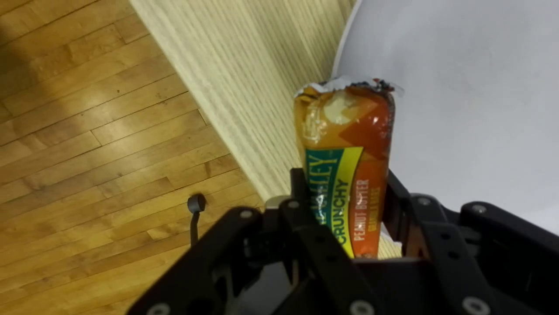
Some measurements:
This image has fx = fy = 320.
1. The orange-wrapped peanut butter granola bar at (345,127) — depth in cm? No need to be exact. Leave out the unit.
12
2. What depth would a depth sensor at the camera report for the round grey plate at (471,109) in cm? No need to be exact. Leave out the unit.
20
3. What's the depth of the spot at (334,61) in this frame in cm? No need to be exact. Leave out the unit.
19
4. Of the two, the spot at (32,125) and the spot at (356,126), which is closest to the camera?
spot at (356,126)
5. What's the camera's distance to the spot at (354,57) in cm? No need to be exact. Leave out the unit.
18
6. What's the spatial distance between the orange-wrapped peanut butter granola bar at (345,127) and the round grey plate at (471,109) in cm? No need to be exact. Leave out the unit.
12
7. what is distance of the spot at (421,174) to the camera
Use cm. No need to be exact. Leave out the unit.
22
